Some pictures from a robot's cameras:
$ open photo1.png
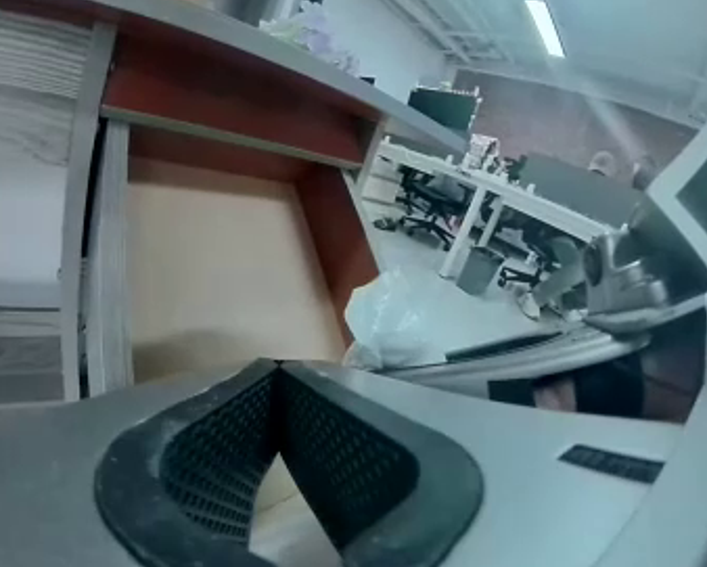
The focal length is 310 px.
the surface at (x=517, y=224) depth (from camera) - 330 cm
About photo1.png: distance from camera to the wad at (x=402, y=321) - 13 cm
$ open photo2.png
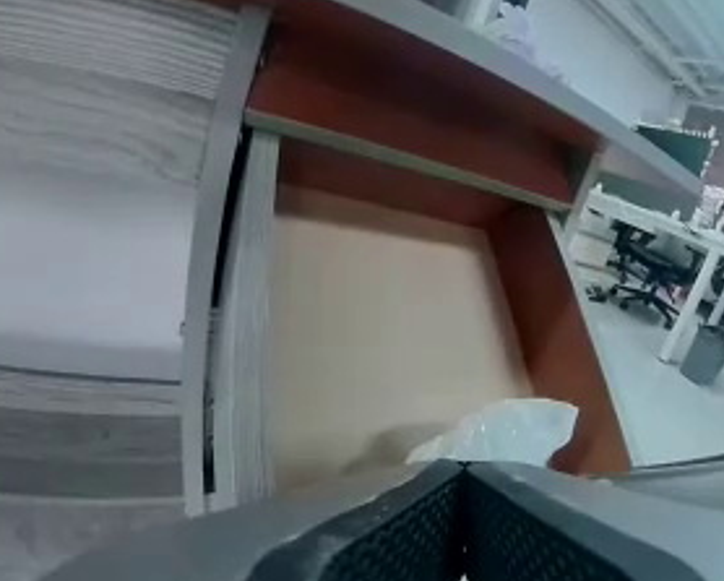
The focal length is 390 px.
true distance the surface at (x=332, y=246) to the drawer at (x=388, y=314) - 5 cm
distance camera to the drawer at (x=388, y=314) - 22 cm
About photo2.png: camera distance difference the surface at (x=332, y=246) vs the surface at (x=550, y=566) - 16 cm
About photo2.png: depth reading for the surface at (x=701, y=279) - 157 cm
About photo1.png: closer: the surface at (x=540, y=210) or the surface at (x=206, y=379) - the surface at (x=206, y=379)
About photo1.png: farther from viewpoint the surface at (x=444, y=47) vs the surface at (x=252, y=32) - the surface at (x=444, y=47)
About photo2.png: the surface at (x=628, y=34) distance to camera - 302 cm
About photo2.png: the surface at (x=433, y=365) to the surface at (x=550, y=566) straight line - 15 cm
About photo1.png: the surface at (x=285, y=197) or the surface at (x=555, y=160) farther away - the surface at (x=555, y=160)
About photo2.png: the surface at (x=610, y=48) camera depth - 316 cm
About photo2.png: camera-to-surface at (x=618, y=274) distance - 339 cm
